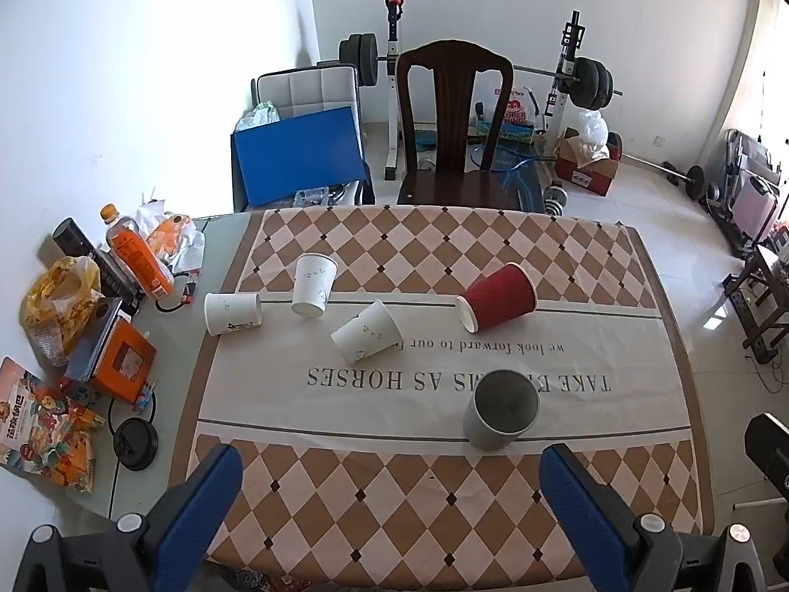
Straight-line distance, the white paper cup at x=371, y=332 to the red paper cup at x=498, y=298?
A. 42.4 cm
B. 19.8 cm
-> B
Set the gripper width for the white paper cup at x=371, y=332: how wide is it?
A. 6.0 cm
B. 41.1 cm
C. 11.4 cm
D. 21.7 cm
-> A
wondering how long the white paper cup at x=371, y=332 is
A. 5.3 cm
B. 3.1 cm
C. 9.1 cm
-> C
